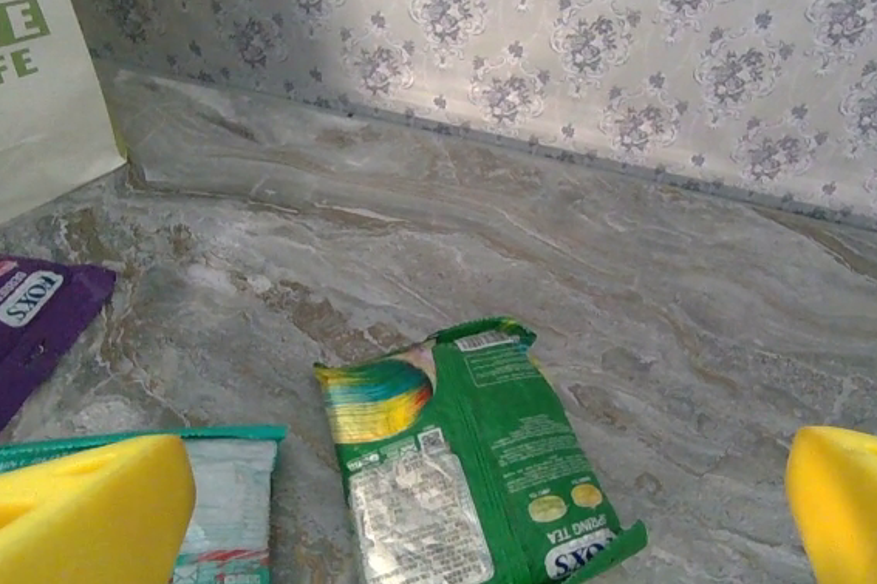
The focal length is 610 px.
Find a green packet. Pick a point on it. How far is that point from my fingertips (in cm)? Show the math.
Where the fingertips would meet: pixel (491, 460), depth ≈ 9.3 cm
Green packet: pixel (460, 456), depth ≈ 29.7 cm
Ahead = object depth − fingertip depth = 29.7 − 9.3 = 20.4 cm
Right of the fingertips ≈ -1.3 cm
Down from the fingertips ≈ 7.5 cm
Total distance = √(ahead² + right² + down²) = √(20.4² + (-1.3)² + 7.5²) = 21.8 cm
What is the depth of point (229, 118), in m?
0.508
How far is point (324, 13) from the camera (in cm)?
49.8
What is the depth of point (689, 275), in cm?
44.6
